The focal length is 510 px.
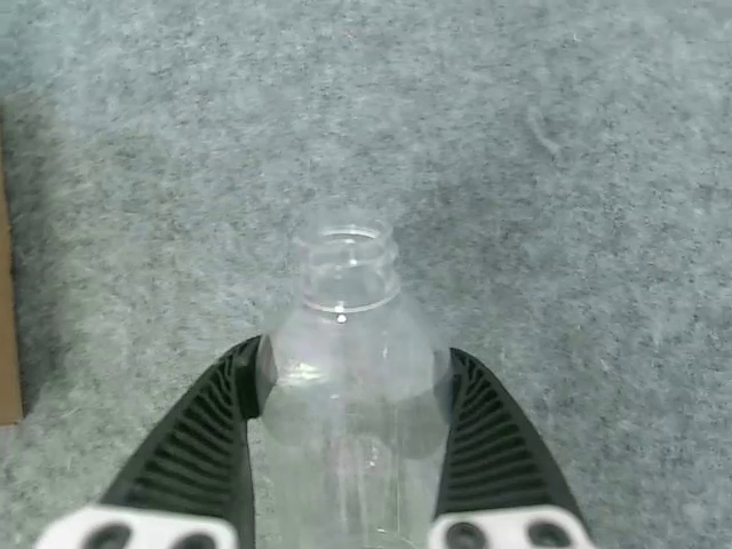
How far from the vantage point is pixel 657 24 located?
279mm

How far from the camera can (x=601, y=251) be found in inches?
9.92

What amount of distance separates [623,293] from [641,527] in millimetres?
104

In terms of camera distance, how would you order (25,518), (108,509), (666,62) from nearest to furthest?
(108,509) → (25,518) → (666,62)

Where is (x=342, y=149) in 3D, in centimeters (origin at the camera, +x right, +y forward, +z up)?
(-1.7, 26.1, 6.4)

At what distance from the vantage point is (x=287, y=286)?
0.245 m

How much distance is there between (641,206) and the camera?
257 mm

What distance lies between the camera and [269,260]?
248mm

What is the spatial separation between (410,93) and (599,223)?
0.116m

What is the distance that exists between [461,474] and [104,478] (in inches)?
7.78

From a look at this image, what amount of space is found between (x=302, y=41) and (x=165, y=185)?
10.5 centimetres

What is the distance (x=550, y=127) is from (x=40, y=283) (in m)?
0.262

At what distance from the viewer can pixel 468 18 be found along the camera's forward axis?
27.9 centimetres

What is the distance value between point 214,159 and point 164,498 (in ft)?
0.670

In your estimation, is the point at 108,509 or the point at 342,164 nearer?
the point at 108,509

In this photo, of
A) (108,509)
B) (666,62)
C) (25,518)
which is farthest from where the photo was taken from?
(666,62)

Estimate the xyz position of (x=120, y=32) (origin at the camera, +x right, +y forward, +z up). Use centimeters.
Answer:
(-13.7, 27.7, 13.0)

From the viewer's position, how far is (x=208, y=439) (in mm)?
98

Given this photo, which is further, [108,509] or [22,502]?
[22,502]

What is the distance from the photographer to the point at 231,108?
26.6cm

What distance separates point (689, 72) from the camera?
0.274 m

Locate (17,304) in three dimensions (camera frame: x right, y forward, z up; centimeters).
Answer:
(-16.9, 24.3, -1.4)

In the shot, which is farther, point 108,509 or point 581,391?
point 581,391
